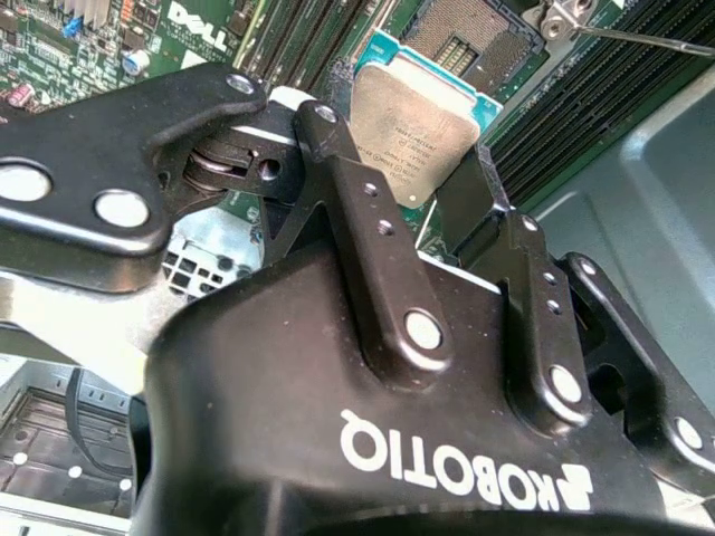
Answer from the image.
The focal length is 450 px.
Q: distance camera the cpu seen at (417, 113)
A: 0.125 m.
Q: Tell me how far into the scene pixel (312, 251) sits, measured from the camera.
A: 0.074 m.
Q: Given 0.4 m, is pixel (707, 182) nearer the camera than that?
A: Yes.
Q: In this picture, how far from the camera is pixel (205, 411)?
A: 0.049 m.
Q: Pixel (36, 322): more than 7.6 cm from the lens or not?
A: No.
